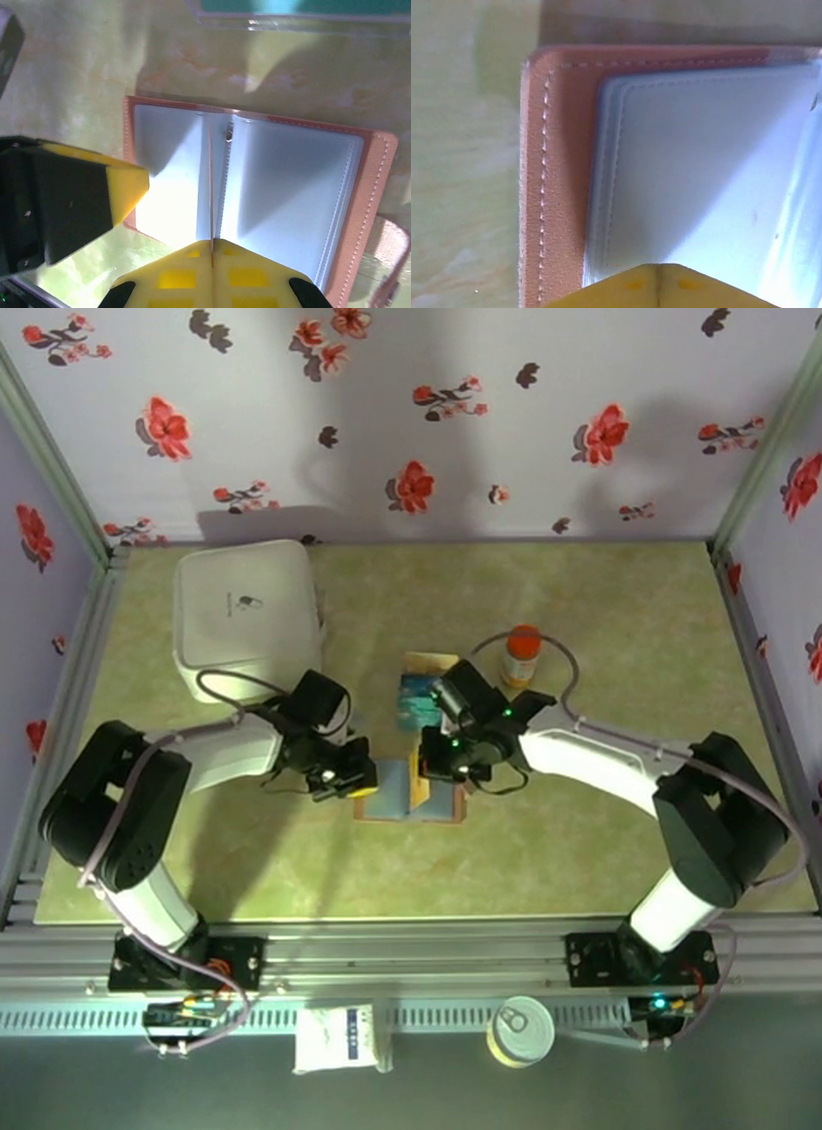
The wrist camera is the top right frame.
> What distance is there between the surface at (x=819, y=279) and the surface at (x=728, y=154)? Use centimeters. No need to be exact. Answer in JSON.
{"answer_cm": 7}
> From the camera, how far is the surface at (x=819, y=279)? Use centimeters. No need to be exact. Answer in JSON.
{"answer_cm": 13}
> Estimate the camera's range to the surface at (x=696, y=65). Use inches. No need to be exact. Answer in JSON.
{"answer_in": 3}
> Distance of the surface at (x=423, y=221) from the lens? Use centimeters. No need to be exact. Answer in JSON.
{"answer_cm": 8}
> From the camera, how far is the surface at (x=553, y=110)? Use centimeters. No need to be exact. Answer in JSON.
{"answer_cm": 7}
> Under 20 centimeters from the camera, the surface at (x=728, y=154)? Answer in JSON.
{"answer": true}
